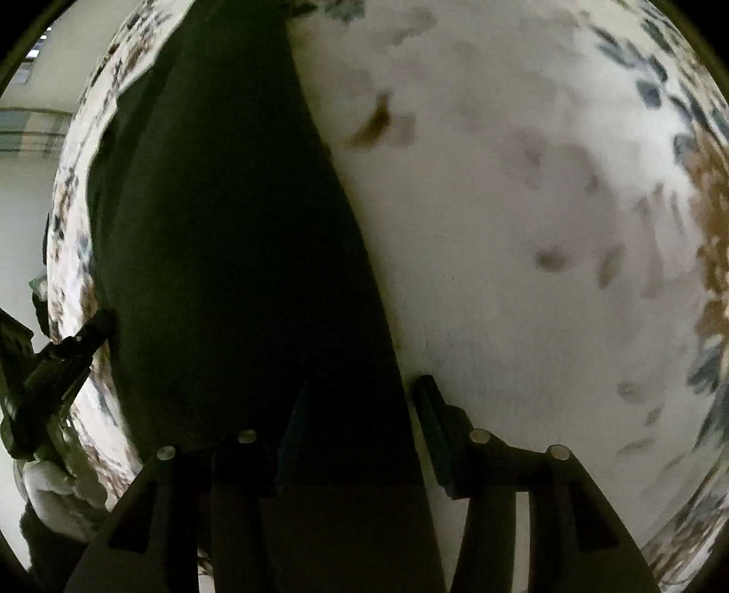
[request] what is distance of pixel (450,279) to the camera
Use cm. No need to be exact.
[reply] 12 centimeters
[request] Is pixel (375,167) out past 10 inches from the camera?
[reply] No
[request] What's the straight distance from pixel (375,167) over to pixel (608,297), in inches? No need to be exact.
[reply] 5 inches
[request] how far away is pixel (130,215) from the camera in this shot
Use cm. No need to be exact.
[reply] 13 centimeters
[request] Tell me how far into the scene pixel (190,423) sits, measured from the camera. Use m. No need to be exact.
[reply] 0.12 meters
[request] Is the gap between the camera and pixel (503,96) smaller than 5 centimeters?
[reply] No
